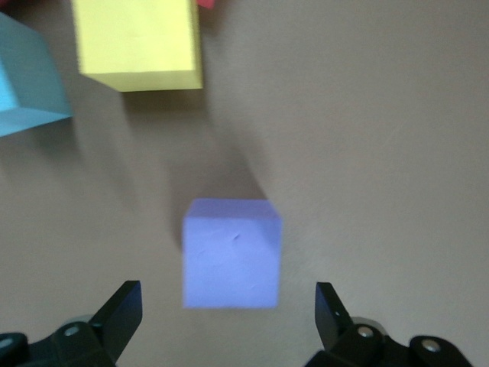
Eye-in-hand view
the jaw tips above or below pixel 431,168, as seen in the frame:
below
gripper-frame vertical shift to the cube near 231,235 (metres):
up by 0.031
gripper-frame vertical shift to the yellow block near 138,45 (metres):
up by 0.140
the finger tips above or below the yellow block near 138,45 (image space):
below
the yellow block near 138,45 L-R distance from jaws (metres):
left by 0.050
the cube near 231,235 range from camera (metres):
0.182
